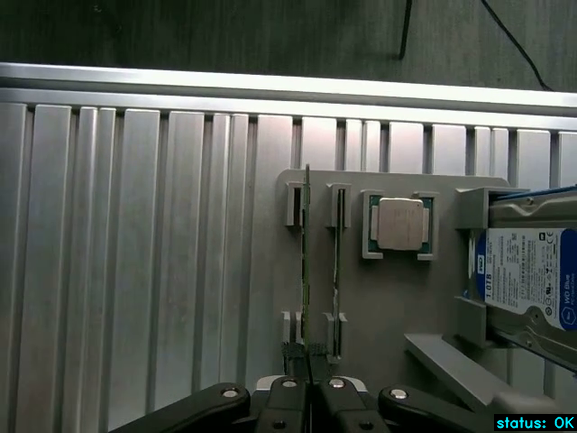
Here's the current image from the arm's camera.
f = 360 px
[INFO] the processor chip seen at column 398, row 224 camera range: 297 mm
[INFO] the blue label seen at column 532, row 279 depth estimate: 229 mm
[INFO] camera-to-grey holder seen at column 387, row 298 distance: 310 mm
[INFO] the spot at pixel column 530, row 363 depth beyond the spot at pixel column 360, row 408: 226 mm
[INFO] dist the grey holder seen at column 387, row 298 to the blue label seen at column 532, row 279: 112 mm
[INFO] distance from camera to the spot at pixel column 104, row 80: 315 mm
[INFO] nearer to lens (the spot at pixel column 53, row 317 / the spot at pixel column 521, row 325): The spot at pixel column 521, row 325
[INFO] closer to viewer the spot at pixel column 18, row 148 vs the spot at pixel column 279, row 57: The spot at pixel column 18, row 148
